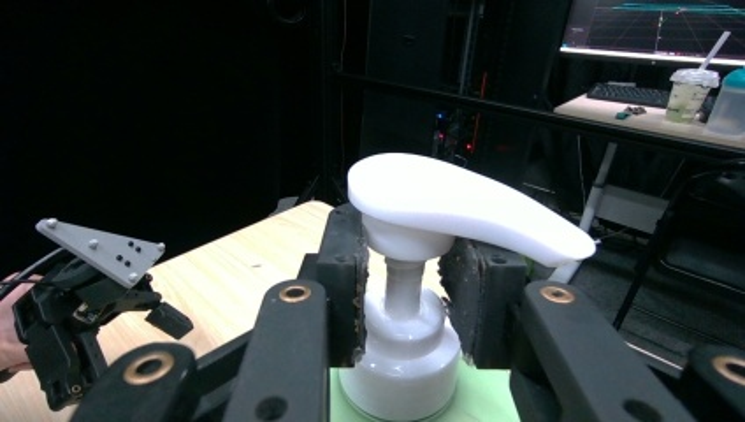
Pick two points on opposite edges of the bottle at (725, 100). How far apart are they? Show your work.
Physical span ≈ 13.7 cm
Endpoints: (725, 78), (725, 134)
Span in the image = 134 − 78 = 56 px
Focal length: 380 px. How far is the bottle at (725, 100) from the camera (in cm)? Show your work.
Depth = focal length × physical span / span in the image = 380 × 13.7 / 56 = 93.0 cm
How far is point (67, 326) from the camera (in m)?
0.277
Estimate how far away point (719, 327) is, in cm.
139.7
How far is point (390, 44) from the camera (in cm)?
157.1
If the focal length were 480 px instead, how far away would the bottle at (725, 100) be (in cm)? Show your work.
Depth = focal length × physical span / span in the image = 480 × 13.7 / 56 = 117.4 cm
